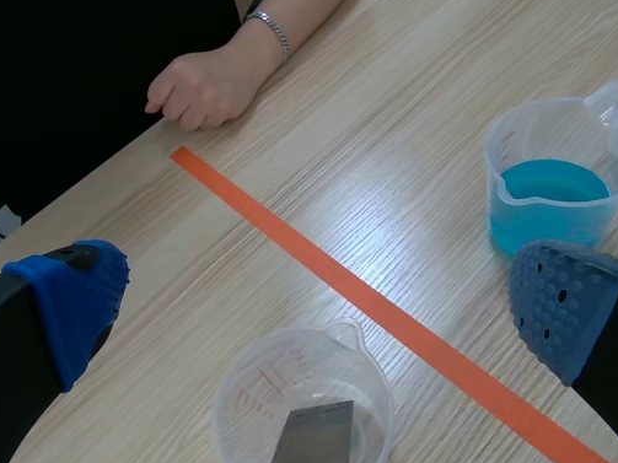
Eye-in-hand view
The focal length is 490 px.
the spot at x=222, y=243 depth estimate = 427 mm
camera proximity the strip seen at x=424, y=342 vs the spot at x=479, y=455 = The spot at x=479, y=455
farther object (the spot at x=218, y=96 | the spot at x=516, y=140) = The spot at x=218, y=96
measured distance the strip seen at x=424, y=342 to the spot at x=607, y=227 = 137 mm
